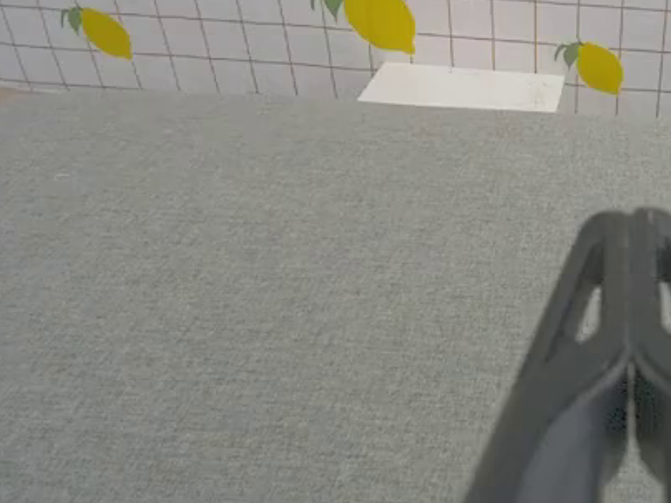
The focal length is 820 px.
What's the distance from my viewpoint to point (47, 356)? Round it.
~33 cm
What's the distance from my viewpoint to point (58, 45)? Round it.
~116 cm
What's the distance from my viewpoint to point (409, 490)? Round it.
~25 cm
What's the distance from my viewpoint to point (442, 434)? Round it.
~26 cm
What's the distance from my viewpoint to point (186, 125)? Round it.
~47 cm
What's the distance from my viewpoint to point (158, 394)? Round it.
~30 cm
